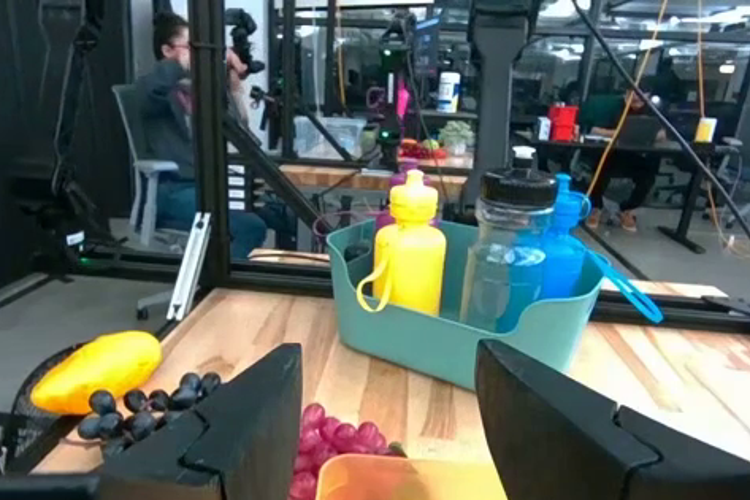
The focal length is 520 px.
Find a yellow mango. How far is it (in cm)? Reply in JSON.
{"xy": [111, 364], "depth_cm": 45.2}
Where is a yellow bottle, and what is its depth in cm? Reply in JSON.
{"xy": [405, 276], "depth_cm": 50.2}
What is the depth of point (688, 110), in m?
3.785
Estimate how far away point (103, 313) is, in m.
2.515
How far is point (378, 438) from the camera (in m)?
0.367
